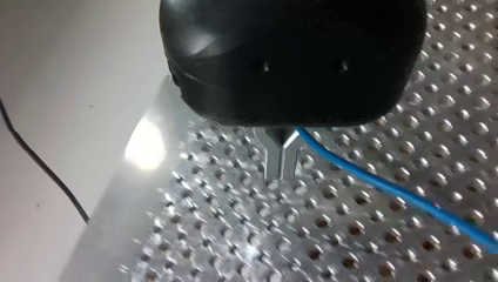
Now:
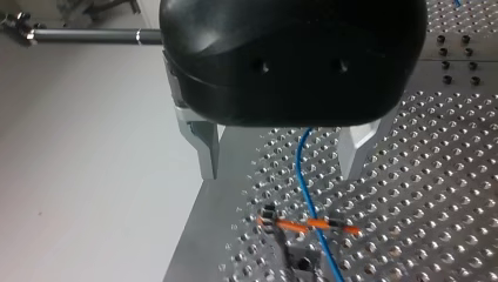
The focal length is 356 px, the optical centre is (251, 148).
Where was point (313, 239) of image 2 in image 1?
hidden
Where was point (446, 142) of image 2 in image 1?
out of view
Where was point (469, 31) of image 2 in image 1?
out of view
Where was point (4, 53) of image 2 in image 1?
out of view
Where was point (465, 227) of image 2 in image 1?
[480, 4]
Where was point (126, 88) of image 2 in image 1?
out of view
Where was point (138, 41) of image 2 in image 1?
out of view
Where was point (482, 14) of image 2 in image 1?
out of view
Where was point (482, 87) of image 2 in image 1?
out of view
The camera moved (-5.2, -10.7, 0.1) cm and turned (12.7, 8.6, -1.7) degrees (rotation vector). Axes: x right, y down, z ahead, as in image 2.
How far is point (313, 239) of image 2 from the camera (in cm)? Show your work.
Match in image 1: hidden, so can't triangulate
Depth by eye: about 32.1 cm
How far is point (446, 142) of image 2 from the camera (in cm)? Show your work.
Match in image 1: out of view, so can't triangulate
Depth by eye: about 37.2 cm
